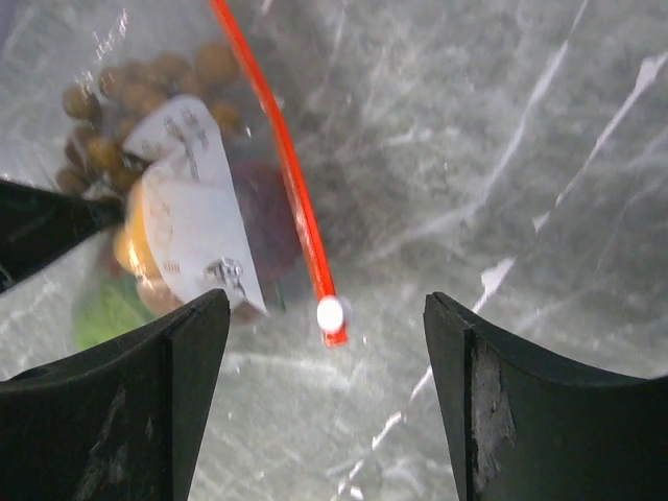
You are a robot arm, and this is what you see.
<question>please estimate depth for the point at x=360, y=82
Answer in mm. A rough figure will do. Use a full sentence.</question>
<answer>The depth at the point at x=360, y=82 is 252 mm.</answer>
<question>What's the distance to the point at x=600, y=241 from the camera position, in mm? A rough figure will do. Use a full sentence.</question>
<answer>The camera is separated from the point at x=600, y=241 by 202 mm.</answer>
<question>Give the depth of the point at x=215, y=483 relative to the camera. Answer in mm. A rough figure will do. Use a full sentence.</question>
<answer>The z-distance from the camera to the point at x=215, y=483 is 310 mm.</answer>
<question>What's the z-distance of the point at x=591, y=93 from the camera, in mm? A rough figure will do. Use a full sentence.</question>
<answer>The depth of the point at x=591, y=93 is 201 mm.</answer>
<question>Say the depth of the point at x=588, y=314. Answer in mm. A rough figure will do. Use a full sentence.</question>
<answer>The distance from the camera to the point at x=588, y=314 is 205 mm.</answer>
<question>Which of the point at x=233, y=396 and the point at x=462, y=236 is at the greater distance from the camera? Use a full sentence.</question>
<answer>Of the point at x=233, y=396 and the point at x=462, y=236, the more distant from the viewpoint is the point at x=233, y=396.</answer>
